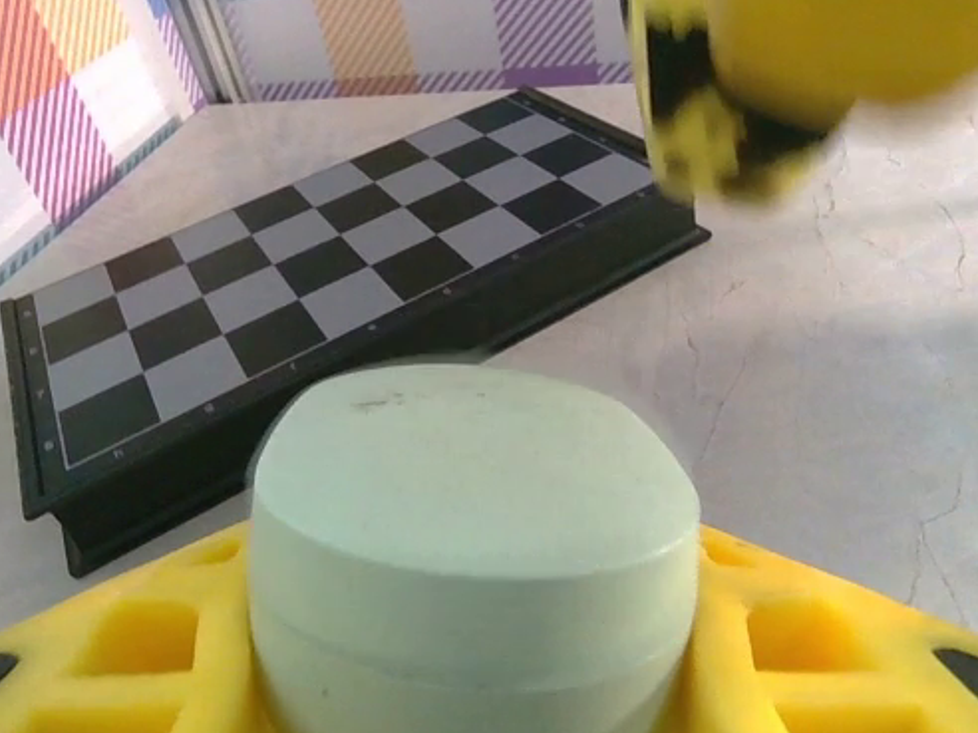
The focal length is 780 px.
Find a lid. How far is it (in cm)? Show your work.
Location: (474, 527)
Edge pixels: (252, 509), (696, 543)
Apparent size = √((696 − 252)² + (543 − 509)²) = 445 px
Actual size ≈ 3.4 cm
Depth = focal length × actual size ÷ apparent size = 780 × 3.4 ÷ 445 = 6.0 cm
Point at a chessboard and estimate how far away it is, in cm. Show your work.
Location: (462, 235)
Edge pixels: (18, 452), (617, 129)
Apparent size = √((617 − 18)² + (452 − 129)²) = 681 px
Actual size ≈ 35.5 cm
Depth = focal length × actual size ÷ apparent size = 780 × 35.5 ÷ 681 = 40.7 cm
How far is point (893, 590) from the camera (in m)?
0.26
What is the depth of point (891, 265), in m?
0.39
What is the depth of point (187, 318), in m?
0.39
